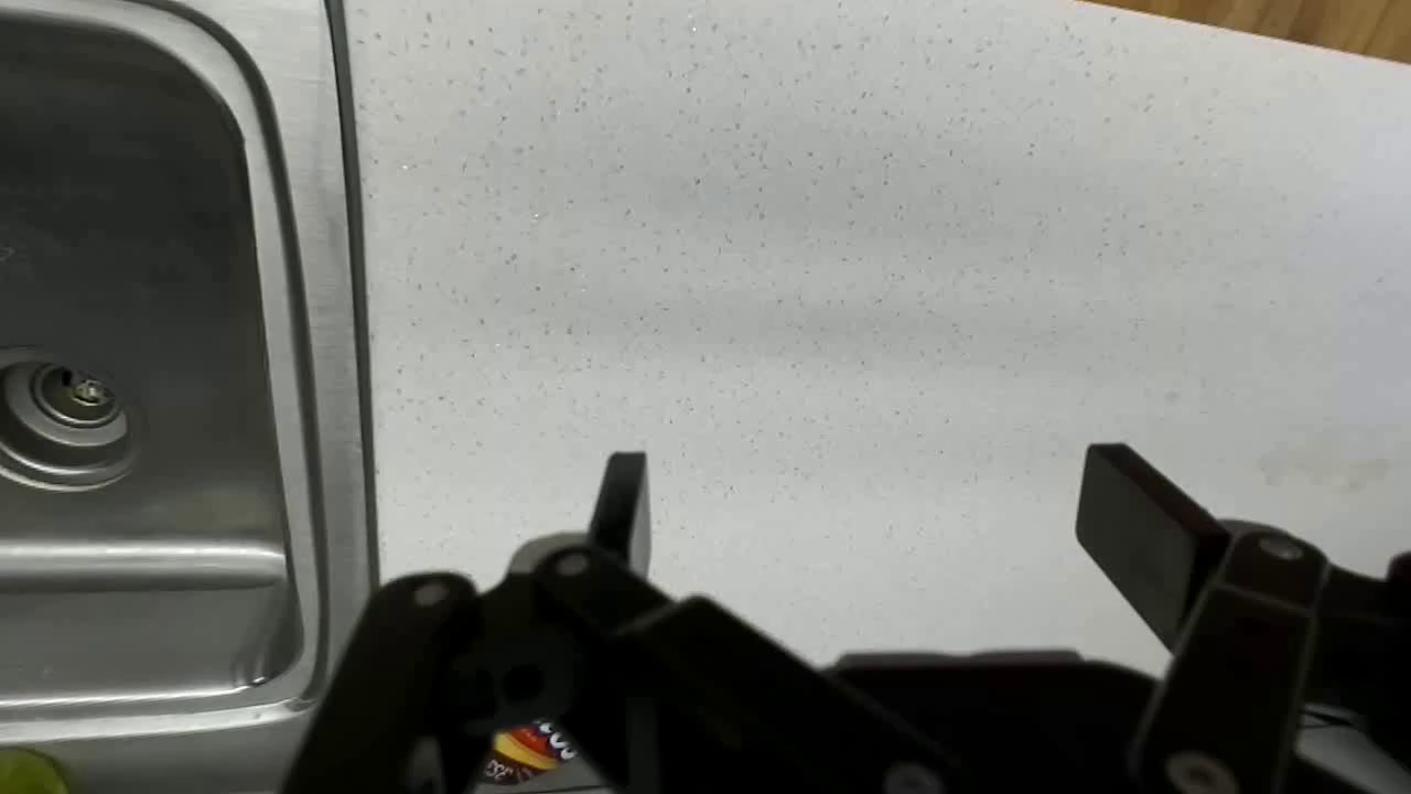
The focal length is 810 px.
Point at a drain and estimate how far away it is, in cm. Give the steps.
Location: (66, 422)
Edges: (68, 367), (68, 489)
Size in the image = 489 - 367 = 122 px
Physical size ≈ 9.3 cm
Distance = focal length * physical size / size in the image = 810 * 9.3 / 122 = 61.7 cm
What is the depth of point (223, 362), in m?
0.56
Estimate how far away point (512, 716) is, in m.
0.12
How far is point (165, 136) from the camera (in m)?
0.44
